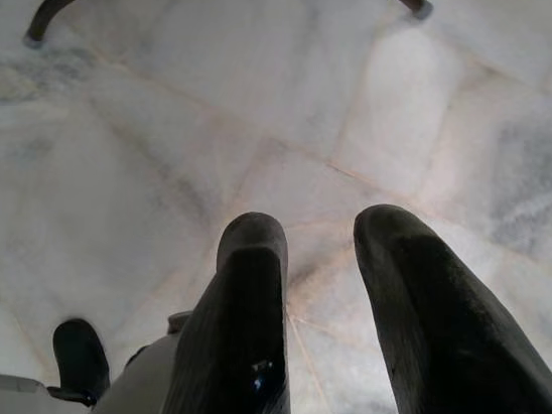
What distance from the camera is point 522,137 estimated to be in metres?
0.659

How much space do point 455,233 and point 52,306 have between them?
2.157 feet

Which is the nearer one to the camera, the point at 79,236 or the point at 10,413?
the point at 10,413

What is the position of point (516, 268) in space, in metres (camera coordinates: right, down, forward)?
(0.387, 0.099, 0.651)

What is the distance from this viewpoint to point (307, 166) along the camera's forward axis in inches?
25.81

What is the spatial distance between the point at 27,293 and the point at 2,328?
70mm

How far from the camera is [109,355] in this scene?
640 mm

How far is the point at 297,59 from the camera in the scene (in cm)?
66.5

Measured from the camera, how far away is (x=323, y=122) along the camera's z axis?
2.164 ft

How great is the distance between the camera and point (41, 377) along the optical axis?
63.8 centimetres

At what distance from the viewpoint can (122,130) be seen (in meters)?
0.660

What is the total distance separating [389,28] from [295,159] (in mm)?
264

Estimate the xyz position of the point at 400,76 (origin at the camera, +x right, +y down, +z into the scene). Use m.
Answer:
(0.202, -0.212, 0.663)

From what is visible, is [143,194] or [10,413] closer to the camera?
[10,413]

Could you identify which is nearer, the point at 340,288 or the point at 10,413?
the point at 10,413

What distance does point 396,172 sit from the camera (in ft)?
2.150

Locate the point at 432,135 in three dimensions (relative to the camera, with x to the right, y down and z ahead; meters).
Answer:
(0.253, -0.115, 0.658)

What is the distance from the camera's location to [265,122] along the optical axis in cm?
65.9

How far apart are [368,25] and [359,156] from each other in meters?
0.216

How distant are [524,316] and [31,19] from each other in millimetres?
943

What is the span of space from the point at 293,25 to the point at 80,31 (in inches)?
13.87
